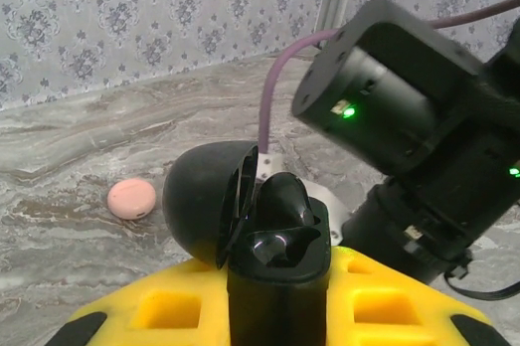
Prompt: For this image, determine the depth of the small pink disc at column 132, row 196.
Response: 16.1 inches

Prompt: How wide is the small pink disc at column 132, row 196 where the fingers would close on it?
Response: 1.9 inches

